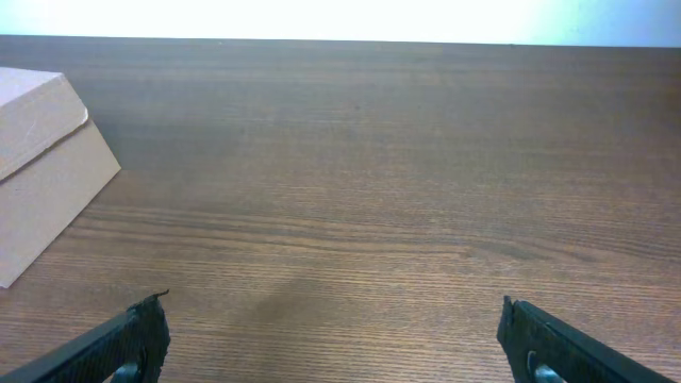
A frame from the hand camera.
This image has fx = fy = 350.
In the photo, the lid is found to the left of the gripper.
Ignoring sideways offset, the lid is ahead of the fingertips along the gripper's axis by 7.1 inches.
